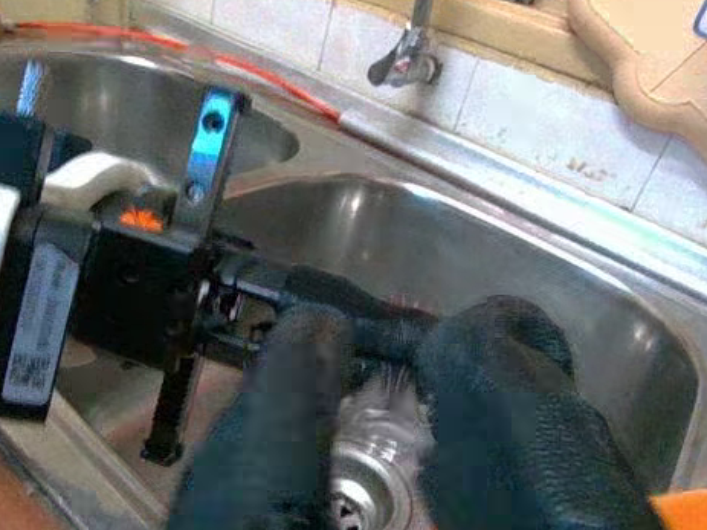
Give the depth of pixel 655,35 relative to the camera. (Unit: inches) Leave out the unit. 19.1
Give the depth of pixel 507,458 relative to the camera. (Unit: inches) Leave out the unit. 2.7
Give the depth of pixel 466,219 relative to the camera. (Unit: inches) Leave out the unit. 21.1
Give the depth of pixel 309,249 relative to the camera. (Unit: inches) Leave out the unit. 22.0
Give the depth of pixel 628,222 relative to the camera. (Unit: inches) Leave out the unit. 21.0
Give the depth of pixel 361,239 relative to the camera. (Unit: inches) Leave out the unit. 22.4
